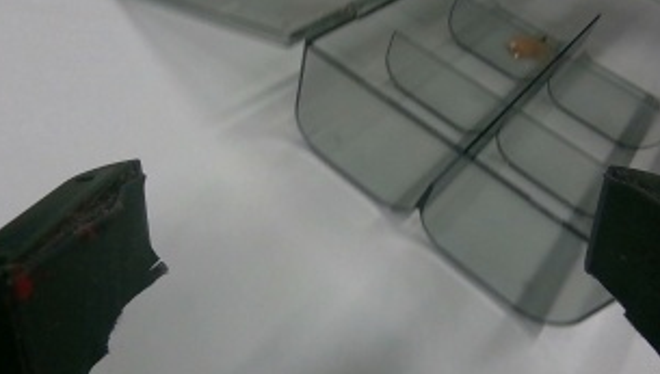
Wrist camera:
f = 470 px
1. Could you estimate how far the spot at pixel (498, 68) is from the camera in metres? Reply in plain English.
The camera is separated from the spot at pixel (498, 68) by 0.243 meters.
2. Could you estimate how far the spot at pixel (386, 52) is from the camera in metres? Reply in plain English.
The camera is separated from the spot at pixel (386, 52) by 0.206 meters.
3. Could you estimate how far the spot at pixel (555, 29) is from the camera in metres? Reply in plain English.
The camera is separated from the spot at pixel (555, 29) by 0.270 meters.
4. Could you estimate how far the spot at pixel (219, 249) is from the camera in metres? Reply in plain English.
The camera is separated from the spot at pixel (219, 249) by 0.153 meters.
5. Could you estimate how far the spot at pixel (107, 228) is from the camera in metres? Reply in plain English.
The camera is separated from the spot at pixel (107, 228) by 0.074 meters.
